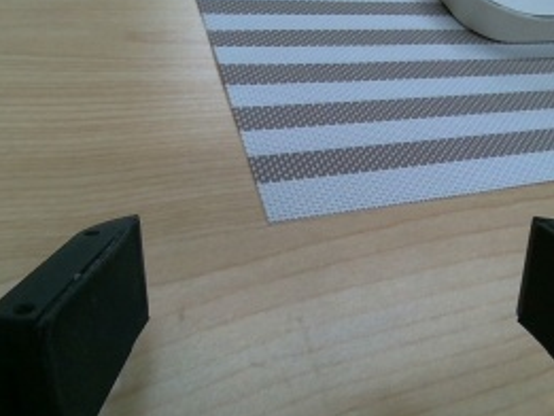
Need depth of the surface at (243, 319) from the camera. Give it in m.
About 0.120 m
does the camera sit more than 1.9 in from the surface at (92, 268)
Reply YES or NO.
YES
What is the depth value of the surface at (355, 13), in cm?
About 21.3 cm
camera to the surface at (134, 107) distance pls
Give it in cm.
About 15.6 cm
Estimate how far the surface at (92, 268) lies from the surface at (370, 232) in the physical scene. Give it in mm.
About 90 mm
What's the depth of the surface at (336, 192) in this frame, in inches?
About 5.9 in
